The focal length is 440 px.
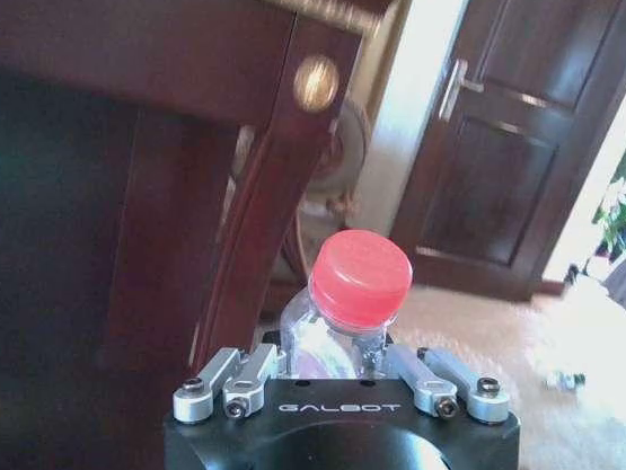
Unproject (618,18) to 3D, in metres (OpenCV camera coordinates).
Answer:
(1.137, -0.807, 1.665)

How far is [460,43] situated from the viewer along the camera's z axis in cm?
158.1

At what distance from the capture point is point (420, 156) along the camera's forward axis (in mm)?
1720

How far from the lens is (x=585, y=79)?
5.666ft

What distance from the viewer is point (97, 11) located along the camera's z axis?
35.9 centimetres

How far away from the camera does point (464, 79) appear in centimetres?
161.9

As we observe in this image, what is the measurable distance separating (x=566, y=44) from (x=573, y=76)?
123 mm

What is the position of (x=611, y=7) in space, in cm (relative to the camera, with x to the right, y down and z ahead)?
(110.3, -84.2, 165.2)

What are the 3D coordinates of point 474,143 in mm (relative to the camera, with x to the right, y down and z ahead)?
(626, -355, 1727)

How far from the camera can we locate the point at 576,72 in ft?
5.626

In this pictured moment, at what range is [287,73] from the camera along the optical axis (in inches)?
16.87

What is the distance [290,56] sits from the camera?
0.423 meters

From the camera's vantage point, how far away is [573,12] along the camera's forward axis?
1630mm
